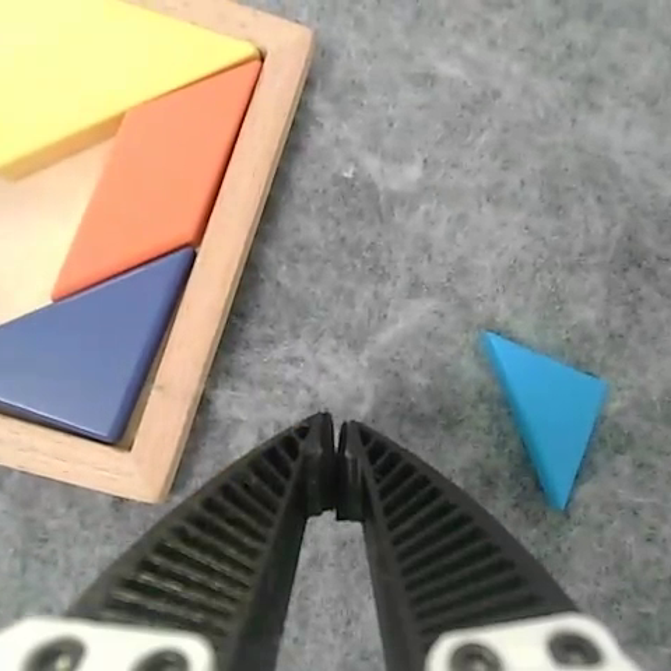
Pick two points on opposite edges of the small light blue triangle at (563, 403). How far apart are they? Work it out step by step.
Physical span ~ 2.5 cm
Edge pixels: (515, 424), (606, 386)
Apparent span = sqrt((606 - 515)**2 + (424 - 386)**2) = 99 px
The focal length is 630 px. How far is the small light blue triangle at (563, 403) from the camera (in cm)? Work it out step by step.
Distance = focal length * physical span / apparent span = 630 * 2.5 / 99 = 15.9 cm
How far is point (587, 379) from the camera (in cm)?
16.1
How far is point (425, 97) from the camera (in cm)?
17.0
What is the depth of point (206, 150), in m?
0.150
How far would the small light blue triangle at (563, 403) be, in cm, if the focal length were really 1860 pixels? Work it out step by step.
Distance = focal length * physical span / apparent span = 1860 * 2.5 / 99 = 47.0 cm
